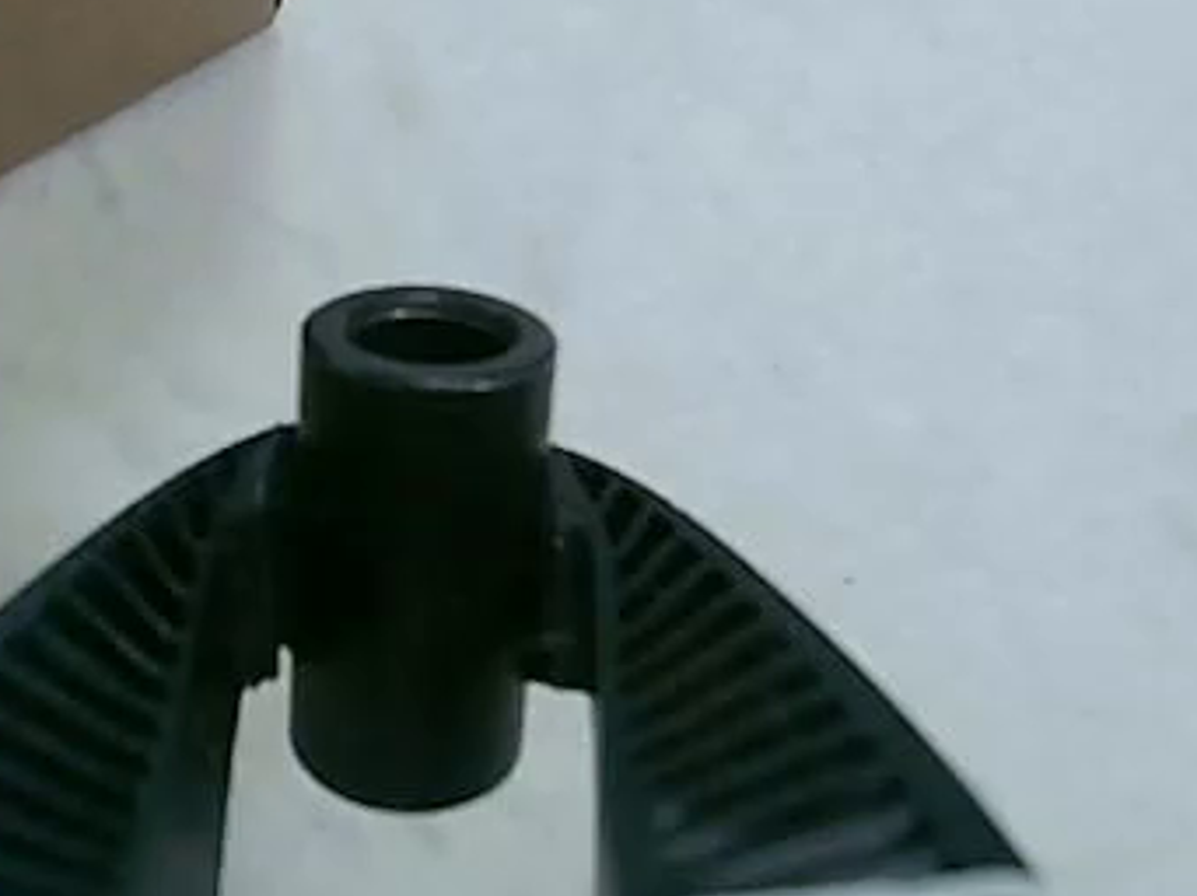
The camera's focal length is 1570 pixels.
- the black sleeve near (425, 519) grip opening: 21 mm
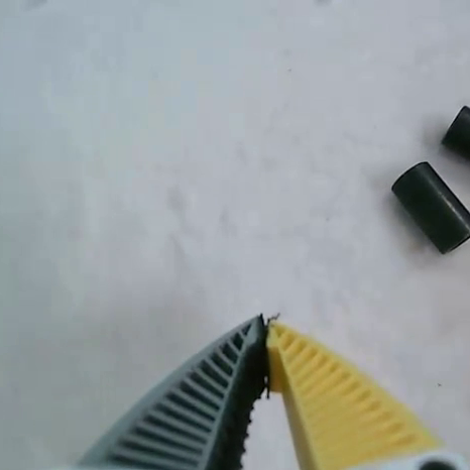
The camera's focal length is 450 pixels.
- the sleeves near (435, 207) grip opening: 18 mm
